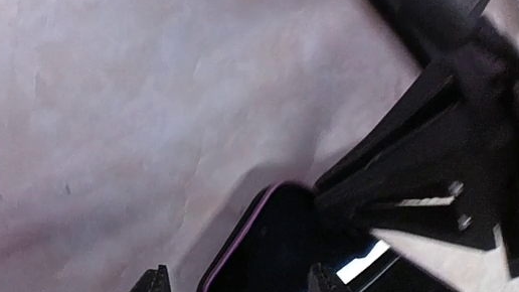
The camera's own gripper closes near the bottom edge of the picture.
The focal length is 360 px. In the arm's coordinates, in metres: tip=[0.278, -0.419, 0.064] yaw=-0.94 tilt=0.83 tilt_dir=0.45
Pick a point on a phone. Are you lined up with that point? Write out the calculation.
Phone: at (251, 291)
Where the gripper would land, going straight down: (215, 268)
Offset right in the image ≈ 0.015 m
Offset up in the image ≈ -0.011 m
Image right, in the arm's axes = (cos(yaw), sin(yaw)) = (cos(-0.94), sin(-0.94)) = (0.590, -0.808)
Image up, in the arm's axes = (-sin(yaw), cos(yaw)) = (0.808, 0.590)
Move = offset right * image right + offset up * image up = 0.015 * (0.590, -0.808) + (-0.011) * (0.808, 0.590) = (0.000, -0.019) m
Goal = tip + move = (0.278, -0.419) + (0.000, -0.019) = (0.278, -0.438) m
Distance to move = sqrt(0.000^2 + (-0.019)^2) = 0.019 m
Lined up (within 0.02 m)? 0.019 < 0.02, so yes
